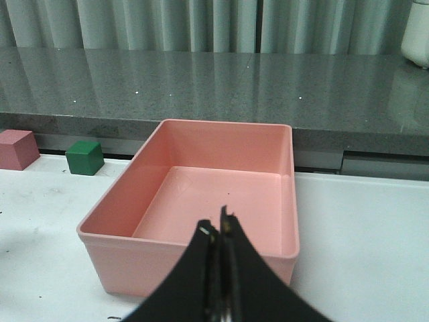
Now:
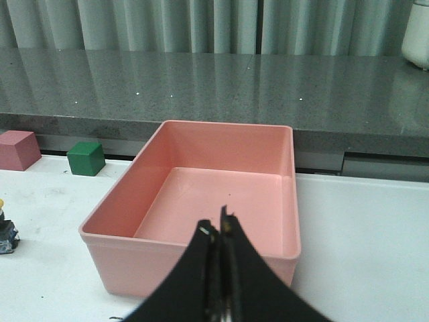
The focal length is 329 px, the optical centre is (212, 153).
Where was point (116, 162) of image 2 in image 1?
[115, 161]
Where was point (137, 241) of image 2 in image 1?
[136, 240]
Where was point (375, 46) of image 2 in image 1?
[375, 45]
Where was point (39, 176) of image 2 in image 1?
[37, 176]
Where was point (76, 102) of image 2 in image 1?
[74, 101]
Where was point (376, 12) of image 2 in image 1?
[376, 11]
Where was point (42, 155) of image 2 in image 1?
[41, 155]
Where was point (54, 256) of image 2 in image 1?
[53, 256]
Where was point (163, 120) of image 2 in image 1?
[162, 119]
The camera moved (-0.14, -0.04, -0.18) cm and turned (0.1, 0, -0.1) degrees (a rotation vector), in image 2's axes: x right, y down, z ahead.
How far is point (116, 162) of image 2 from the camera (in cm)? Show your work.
Match in image 1: (115, 161)
Lens distortion: small
With the camera's turn undone = (115, 161) rotated by (-0.1, 0, 0.1) degrees = (115, 161)
Disparity in x = 115 - 116 = -1 px, too small to triangulate
Depth by eye ≈ 69.3 cm
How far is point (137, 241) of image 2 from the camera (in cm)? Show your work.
Match in image 1: (136, 240)
Lens distortion: small
With the camera's turn undone = (136, 240) rotated by (-0.1, 0, 0.1) degrees = (136, 240)
Disparity in x = 136 - 137 = -1 px, too small to triangulate
Depth by eye ≈ 34.4 cm
